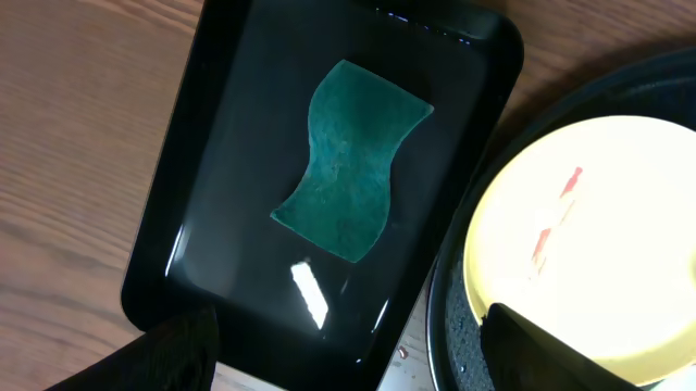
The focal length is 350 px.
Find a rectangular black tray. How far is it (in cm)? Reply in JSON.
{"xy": [215, 254], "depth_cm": 27.4}
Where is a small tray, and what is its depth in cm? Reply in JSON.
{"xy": [648, 90], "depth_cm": 23.0}
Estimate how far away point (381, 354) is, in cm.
26.6
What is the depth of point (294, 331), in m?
0.278
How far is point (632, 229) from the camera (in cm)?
24.7
